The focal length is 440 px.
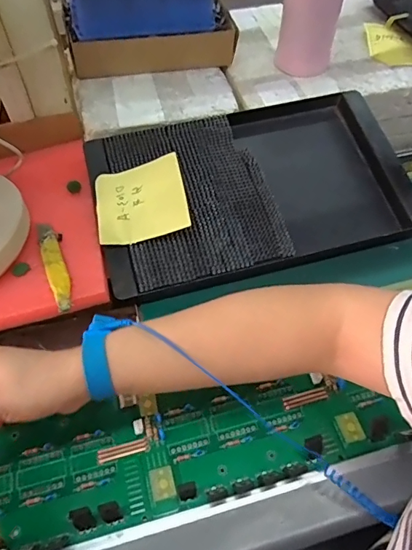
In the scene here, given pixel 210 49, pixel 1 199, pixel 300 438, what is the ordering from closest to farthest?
pixel 300 438
pixel 1 199
pixel 210 49

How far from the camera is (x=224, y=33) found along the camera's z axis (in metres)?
0.60

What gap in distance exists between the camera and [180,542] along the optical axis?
359 millimetres

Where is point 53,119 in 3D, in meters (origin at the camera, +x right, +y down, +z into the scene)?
(-0.203, -0.207, 0.569)

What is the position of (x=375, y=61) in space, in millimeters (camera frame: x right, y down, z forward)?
(257, -324, 659)

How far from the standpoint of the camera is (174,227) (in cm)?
47.4

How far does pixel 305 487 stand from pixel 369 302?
6.90 inches

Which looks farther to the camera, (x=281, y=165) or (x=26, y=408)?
(x=281, y=165)

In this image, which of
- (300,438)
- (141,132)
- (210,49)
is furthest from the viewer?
(210,49)

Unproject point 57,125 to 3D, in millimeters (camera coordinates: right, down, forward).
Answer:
(-199, -200, 573)

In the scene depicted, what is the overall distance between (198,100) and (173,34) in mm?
102

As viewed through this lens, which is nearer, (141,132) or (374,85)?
(141,132)

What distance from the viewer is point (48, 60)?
0.51 metres

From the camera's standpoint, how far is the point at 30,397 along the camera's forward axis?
325mm

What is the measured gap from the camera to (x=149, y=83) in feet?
2.00

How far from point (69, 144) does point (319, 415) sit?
1.499ft

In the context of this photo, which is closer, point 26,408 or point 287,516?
point 26,408

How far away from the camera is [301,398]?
434mm

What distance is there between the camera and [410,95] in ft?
2.12

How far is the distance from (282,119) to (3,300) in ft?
1.38

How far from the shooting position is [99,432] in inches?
16.31

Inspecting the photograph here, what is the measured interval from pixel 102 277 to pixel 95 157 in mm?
166

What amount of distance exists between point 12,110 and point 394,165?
19.18 inches
